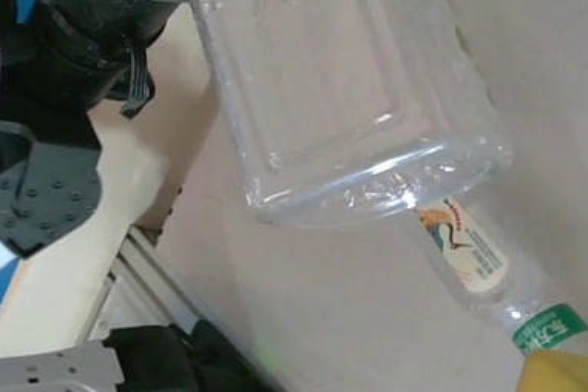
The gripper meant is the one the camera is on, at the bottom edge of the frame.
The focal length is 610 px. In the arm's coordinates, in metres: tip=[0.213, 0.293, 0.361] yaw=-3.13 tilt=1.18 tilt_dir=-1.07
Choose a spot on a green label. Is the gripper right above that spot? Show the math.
Green label: at (554, 324)
Going straight down, the gripper lands: right of the image
Offset right in the image ≈ -0.062 m
Offset up in the image ≈ 0.064 m
Image right, in the arm's axes = (cos(yaw), sin(yaw)) = (cos(-3.13), sin(-3.13)) = (-1.000, -0.012)
Image up, in the arm's axes = (-sin(yaw), cos(yaw)) = (0.012, -1.000)
Move = offset right × image right + offset up × image up = -0.062 × (-1.000, -0.012) + 0.064 × (0.012, -1.000) = (0.063, -0.063) m
New position = tip + move = (0.213, 0.293) + (0.063, -0.063) = (0.276, 0.230) m
Distance to move = √(0.063² + (-0.063)²) = 0.089 m
Lined up (within 0.02 m)? 0.089 ≥ 0.02, so no
